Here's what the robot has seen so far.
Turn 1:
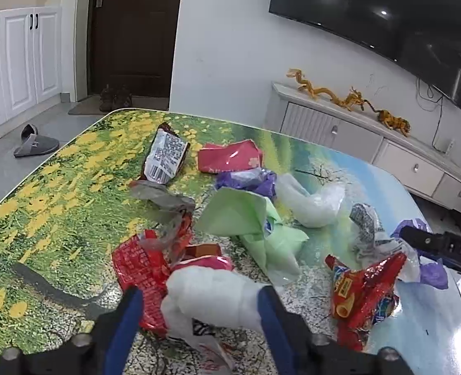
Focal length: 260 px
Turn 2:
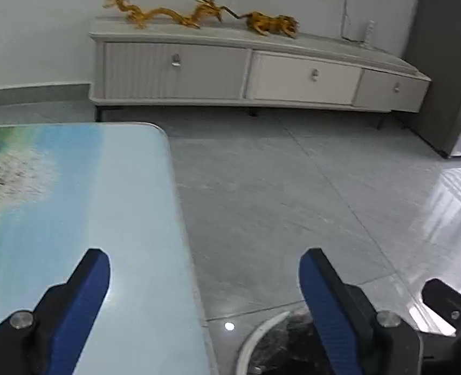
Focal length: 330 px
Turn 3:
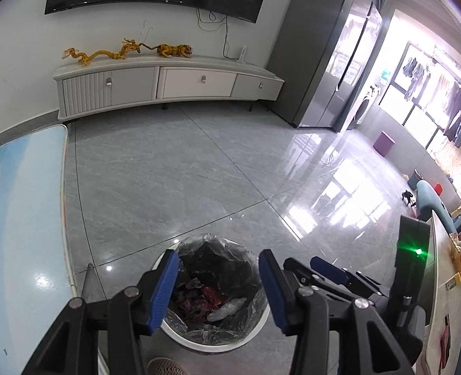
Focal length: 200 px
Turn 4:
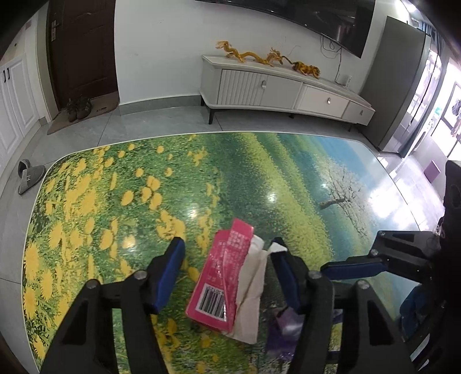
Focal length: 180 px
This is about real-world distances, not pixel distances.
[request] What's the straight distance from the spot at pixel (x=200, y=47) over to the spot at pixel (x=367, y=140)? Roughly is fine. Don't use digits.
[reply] One hundred ninety-five centimetres.
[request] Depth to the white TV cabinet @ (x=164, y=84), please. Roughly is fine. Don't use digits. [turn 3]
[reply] One hundred nine centimetres.
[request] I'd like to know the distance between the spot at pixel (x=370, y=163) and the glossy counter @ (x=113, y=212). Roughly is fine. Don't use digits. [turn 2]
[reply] One hundred thirty-eight centimetres.
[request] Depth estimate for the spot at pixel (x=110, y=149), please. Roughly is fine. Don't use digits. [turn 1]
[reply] Thirty-one centimetres.
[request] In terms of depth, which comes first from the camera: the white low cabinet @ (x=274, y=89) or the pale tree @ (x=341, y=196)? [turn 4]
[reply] The pale tree.
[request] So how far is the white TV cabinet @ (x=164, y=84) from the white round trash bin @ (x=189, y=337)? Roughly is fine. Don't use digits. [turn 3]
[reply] One hundred twenty-eight centimetres.
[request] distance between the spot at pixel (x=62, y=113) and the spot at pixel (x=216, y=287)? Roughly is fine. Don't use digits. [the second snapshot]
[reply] One hundred five centimetres.
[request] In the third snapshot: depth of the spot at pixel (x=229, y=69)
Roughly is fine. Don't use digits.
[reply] One hundred twenty-seven centimetres.
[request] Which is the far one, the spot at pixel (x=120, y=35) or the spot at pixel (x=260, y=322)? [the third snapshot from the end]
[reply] The spot at pixel (x=120, y=35).
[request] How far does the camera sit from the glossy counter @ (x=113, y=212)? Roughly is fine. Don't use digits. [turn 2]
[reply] Thirty-one centimetres.
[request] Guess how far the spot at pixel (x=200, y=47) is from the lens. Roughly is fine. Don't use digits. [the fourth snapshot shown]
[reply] Eighty-four centimetres.
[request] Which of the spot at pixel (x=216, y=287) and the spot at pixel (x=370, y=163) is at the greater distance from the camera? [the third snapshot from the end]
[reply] The spot at pixel (x=370, y=163).
